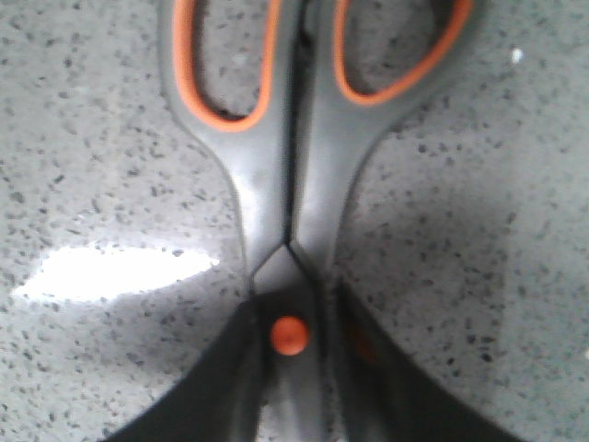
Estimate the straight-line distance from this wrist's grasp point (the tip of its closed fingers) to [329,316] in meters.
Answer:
0.010

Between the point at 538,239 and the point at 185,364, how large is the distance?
0.104 meters

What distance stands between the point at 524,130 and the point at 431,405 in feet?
0.277

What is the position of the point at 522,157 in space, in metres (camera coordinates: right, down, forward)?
(0.062, -0.014, 0.123)

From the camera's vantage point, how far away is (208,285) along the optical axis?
126 mm

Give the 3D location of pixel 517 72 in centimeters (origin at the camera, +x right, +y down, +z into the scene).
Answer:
(6.0, -3.6, 12.1)

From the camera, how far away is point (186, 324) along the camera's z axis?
0.127 meters

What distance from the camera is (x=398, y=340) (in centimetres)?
12.7

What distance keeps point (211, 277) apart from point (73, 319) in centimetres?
4.0

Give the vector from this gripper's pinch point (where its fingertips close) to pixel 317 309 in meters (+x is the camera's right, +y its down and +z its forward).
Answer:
(0.004, -0.006, 0.001)

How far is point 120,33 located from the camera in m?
0.119

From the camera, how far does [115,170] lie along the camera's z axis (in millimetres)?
122

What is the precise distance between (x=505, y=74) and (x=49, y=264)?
133 mm

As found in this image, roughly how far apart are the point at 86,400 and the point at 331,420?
0.227ft

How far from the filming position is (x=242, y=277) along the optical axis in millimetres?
126

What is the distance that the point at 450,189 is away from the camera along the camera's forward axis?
124 mm

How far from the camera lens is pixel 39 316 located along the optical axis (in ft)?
0.413

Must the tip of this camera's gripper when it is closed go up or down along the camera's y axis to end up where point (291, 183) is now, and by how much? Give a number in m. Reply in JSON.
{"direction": "up", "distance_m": 0.039}

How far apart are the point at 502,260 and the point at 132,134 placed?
0.347ft

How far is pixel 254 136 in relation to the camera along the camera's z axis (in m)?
0.110

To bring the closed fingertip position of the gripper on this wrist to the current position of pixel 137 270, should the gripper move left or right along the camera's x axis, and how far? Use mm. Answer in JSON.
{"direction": "left", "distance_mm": 45}

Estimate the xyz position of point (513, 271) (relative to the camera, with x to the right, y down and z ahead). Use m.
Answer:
(0.061, 0.017, 0.126)
